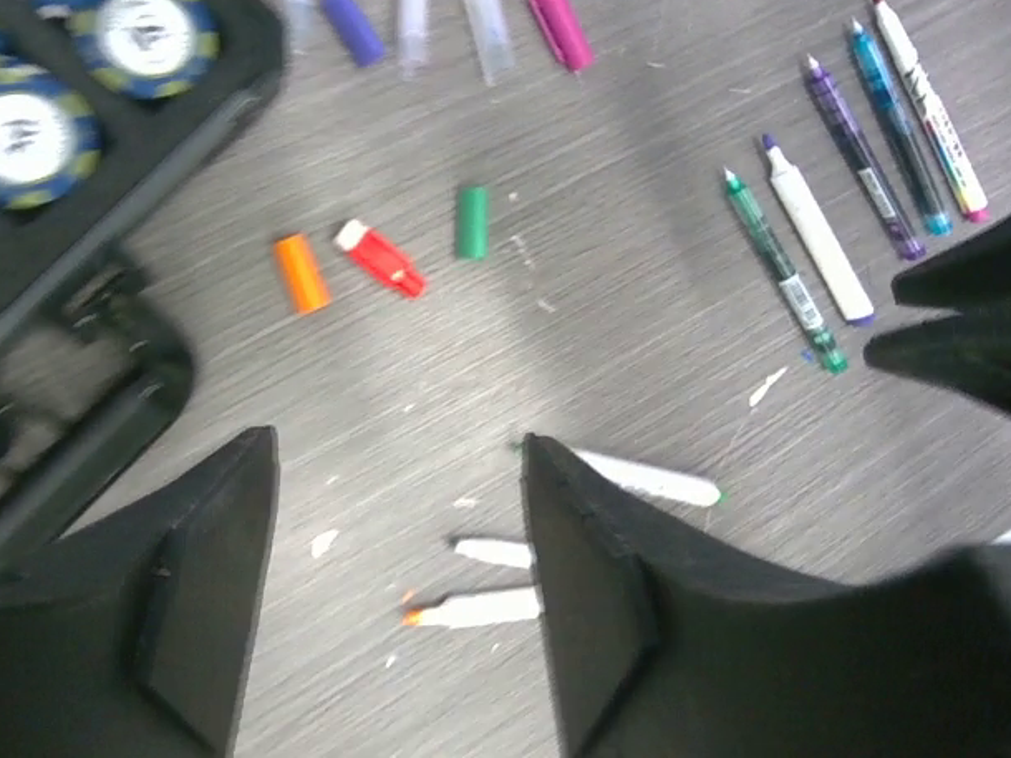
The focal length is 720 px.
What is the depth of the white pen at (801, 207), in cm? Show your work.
Physical size ≈ 11.0 cm
Edges: (763, 136), (865, 324)
Apparent size = √((865 − 763)² + (324 − 136)²) = 214 px
Depth = focal length × physical size ÷ apparent size = 720 × 11.0 ÷ 214 = 37.0 cm
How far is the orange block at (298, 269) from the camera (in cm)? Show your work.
Physical size ≈ 3.1 cm
Edges: (286, 237), (315, 310)
Apparent size = √((315 − 286)² + (310 − 237)²) = 79 px
Depth = focal length × physical size ÷ apparent size = 720 × 3.1 ÷ 79 = 28.3 cm
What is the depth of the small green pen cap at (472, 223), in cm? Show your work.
Physical size ≈ 3.1 cm
Edges: (472, 186), (472, 259)
Apparent size = 259 − 186 = 73 px
Depth = focal length × physical size ÷ apparent size = 720 × 3.1 ÷ 73 = 30.6 cm
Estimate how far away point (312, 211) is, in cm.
29.3
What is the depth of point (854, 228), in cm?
36.8
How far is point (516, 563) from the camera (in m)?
0.323
